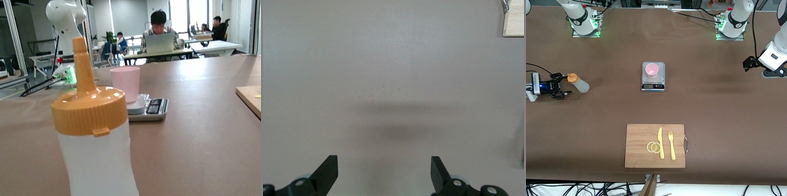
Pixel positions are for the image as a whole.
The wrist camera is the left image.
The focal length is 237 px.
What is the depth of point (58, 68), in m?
1.175
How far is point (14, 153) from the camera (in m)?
0.476
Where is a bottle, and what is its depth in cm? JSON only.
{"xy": [99, 178], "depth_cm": 14.7}
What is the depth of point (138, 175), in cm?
35.1
